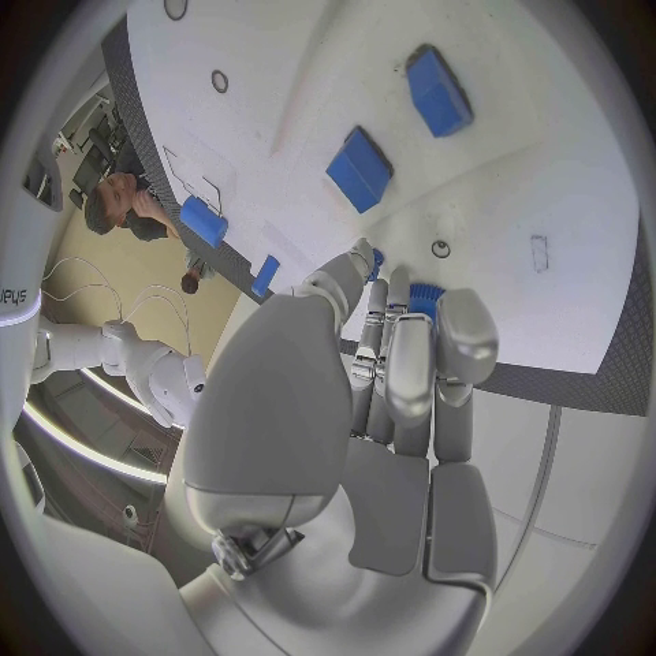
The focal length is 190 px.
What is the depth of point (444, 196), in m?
0.066
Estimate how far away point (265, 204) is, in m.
0.134
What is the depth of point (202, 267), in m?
1.764
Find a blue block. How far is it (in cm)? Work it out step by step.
Location: (362, 174)
Endpoints: (341, 147), (381, 196)
Apparent span = √((381 − 341)² + (196 − 147)²) = 63 px
Real span ≈ 2.1 cm
Distance from the camera = focal length × real span ÷ apparent span = 190 × 2.1 ÷ 63 = 6.3 cm
